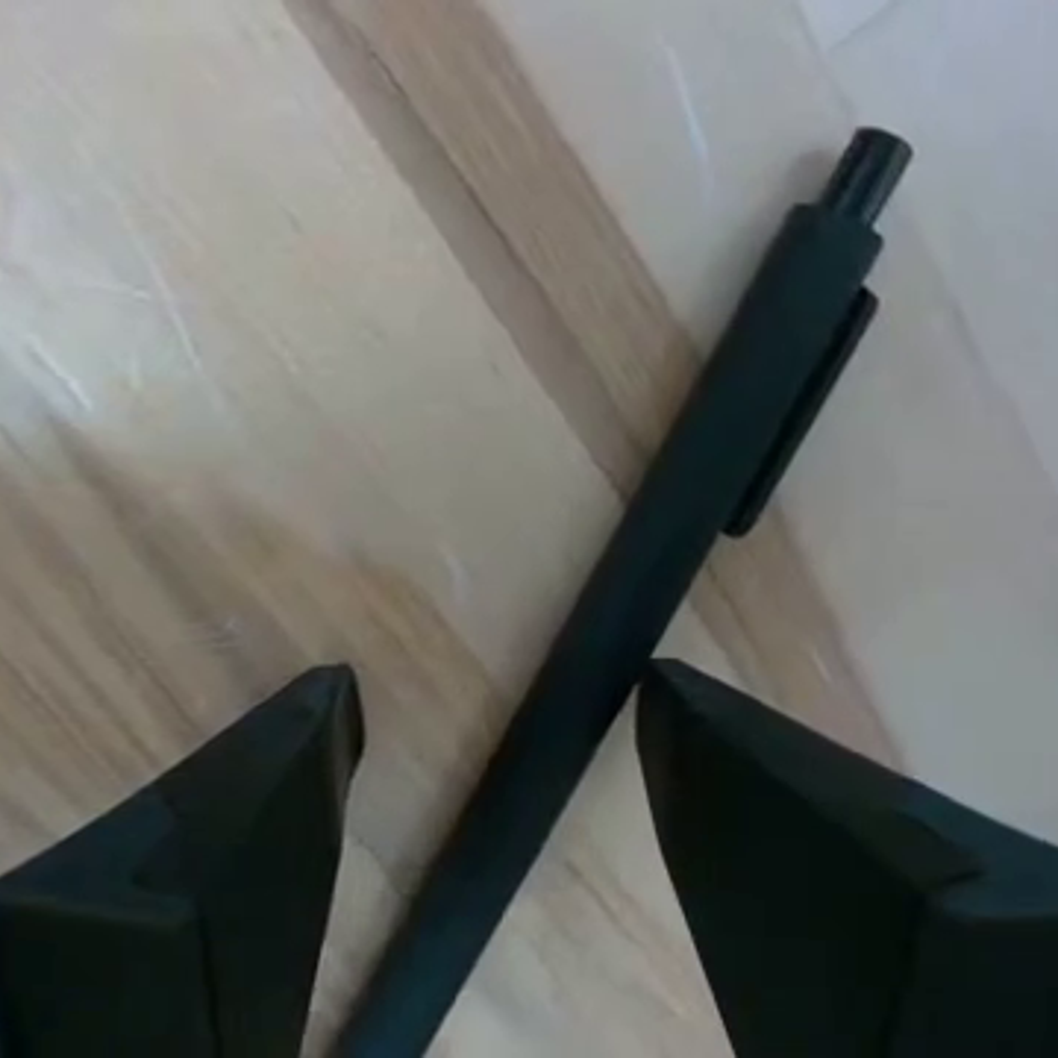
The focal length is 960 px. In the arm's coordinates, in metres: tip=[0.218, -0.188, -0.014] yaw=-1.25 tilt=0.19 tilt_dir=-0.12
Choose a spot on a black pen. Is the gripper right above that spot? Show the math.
Black pen: pixel (665, 530)
Spot straight below the gripper: (483, 705)
Gap right in the picture ≈ 0.019 m
Gap up in the picture ≈ 0.021 m
Picture right, in the arm's axes = (cos(yaw), sin(yaw)) = (cos(-1.25), sin(-1.25)) = (0.315, -0.949)
Picture up, in the arm's axes = (-sin(yaw), cos(yaw)) = (0.949, 0.315)
Move = gap right * picture right + gap up * picture up = 0.019 * (0.315, -0.949) + 0.021 * (0.949, 0.315) = (0.026, -0.011) m
New position = tip + move = (0.218, -0.188) + (0.026, -0.011) = (0.244, -0.199) m
Distance to move = sqrt(0.026^2 + (-0.011)^2) = 0.028 m
Lined up (within 0.02 m)? 0.028 >= 0.02, so no
